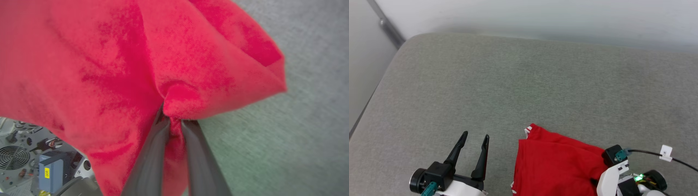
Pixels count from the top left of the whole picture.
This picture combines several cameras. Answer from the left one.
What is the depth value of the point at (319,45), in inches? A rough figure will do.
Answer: 3 in
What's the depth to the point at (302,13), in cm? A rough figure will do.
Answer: 7 cm
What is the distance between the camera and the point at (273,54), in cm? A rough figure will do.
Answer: 8 cm
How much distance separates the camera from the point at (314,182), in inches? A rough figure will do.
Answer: 3 in
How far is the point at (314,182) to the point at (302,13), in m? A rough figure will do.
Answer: 0.11 m
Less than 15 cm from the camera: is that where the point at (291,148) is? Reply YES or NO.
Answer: YES
